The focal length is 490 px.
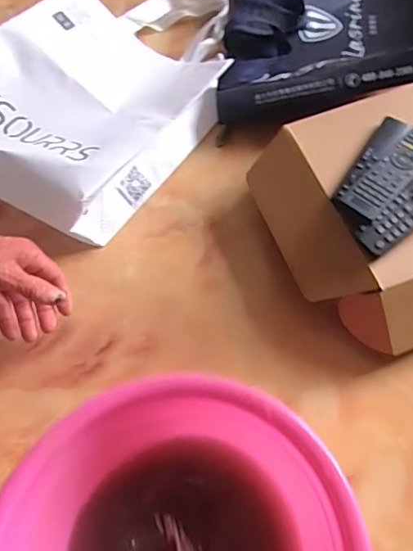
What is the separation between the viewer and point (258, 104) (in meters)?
0.691

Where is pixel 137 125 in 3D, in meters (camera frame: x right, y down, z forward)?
(-0.091, -0.202, 0.677)

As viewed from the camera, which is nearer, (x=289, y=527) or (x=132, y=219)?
(x=289, y=527)

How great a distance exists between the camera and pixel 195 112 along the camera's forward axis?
28.24 inches

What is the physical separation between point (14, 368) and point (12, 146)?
0.287 m

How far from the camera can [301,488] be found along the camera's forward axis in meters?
0.489

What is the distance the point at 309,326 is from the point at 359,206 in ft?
0.527

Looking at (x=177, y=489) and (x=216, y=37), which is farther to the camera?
(x=216, y=37)

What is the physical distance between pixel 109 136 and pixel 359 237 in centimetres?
36.4

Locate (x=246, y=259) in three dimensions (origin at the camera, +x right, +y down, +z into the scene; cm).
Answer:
(5.4, -2.2, 64.9)

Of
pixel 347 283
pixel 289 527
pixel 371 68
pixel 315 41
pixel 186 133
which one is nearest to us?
pixel 289 527

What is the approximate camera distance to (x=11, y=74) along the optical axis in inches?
28.03

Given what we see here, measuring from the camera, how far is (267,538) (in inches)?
19.62

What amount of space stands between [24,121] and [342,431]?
58.4cm

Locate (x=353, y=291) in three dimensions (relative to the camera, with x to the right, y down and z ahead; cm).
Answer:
(16.3, 1.8, 53.4)

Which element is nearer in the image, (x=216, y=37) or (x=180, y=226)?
(x=180, y=226)

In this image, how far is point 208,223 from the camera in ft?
2.228

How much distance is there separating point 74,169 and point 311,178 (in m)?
0.288

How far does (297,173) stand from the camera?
598 millimetres

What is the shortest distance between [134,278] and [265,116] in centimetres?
29.3

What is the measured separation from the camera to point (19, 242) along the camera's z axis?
1.801 ft

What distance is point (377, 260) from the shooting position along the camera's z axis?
52.8cm

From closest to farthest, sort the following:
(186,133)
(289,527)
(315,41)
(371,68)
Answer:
(289,527) → (371,68) → (186,133) → (315,41)
